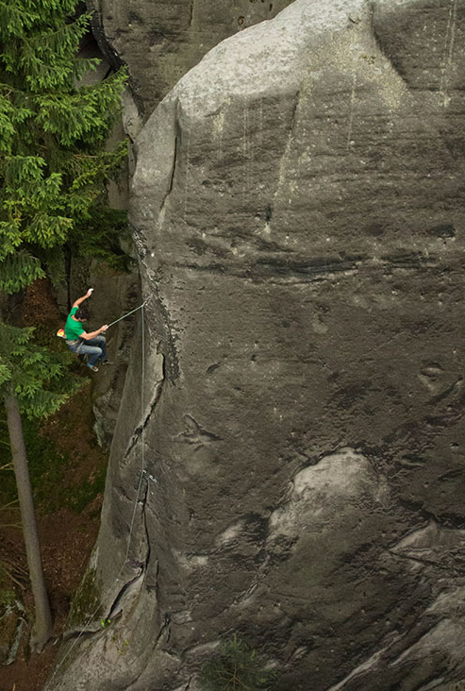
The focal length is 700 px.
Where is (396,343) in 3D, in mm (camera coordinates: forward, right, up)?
(9283, 2151, 39)

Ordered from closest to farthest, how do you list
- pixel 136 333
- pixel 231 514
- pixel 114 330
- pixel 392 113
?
1. pixel 392 113
2. pixel 231 514
3. pixel 136 333
4. pixel 114 330

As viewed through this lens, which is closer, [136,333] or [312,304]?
[312,304]

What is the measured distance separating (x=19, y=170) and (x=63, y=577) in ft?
27.7

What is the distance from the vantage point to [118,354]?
14537 millimetres

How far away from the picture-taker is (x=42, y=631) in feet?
44.1

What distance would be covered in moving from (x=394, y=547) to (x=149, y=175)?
247 inches

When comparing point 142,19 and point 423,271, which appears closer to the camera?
point 423,271

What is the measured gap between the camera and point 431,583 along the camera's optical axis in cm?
1063

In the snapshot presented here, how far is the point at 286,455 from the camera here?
964 cm

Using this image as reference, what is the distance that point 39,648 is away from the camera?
13.5 metres

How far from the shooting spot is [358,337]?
30.1 feet

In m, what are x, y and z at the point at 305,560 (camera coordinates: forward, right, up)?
(10.14, 1.02, -3.03)

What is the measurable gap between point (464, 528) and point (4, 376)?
6961mm

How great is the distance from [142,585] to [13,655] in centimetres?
431

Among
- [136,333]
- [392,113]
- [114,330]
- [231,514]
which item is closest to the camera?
[392,113]

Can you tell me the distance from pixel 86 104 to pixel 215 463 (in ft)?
17.8

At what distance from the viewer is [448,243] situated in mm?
8867

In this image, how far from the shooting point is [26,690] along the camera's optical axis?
43.5 ft

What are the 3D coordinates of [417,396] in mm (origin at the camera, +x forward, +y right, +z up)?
(9600, 2491, -685)

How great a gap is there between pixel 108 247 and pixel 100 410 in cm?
448

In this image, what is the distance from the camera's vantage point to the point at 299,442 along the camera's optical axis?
9580 millimetres

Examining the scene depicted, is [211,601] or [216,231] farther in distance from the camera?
[211,601]
